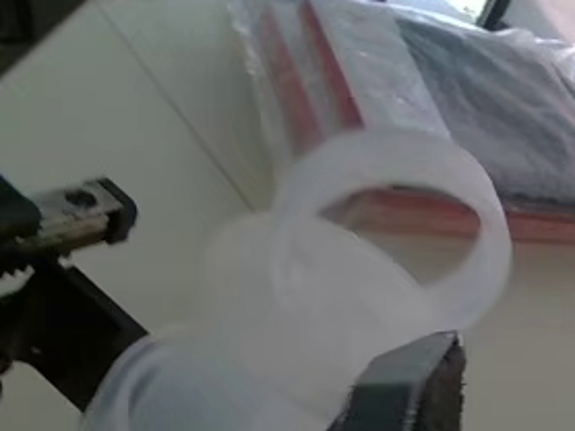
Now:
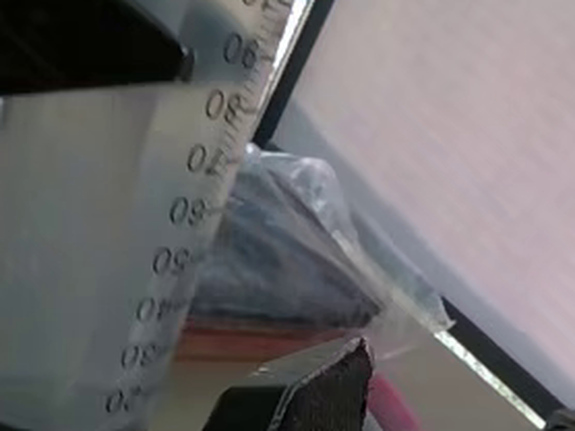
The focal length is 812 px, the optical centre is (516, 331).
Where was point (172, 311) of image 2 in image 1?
moved
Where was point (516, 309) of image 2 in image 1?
out of view
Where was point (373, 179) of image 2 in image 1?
out of view
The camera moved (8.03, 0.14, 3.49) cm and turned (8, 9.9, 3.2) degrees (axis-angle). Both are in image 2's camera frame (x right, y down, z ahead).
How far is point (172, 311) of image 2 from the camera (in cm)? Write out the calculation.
Match in image 1: it moved, so can't triangulate
Depth by eye ~ 18.0 cm
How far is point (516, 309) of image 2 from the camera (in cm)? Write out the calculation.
Match in image 1: out of view, so can't triangulate
Depth by eye ~ 85.5 cm
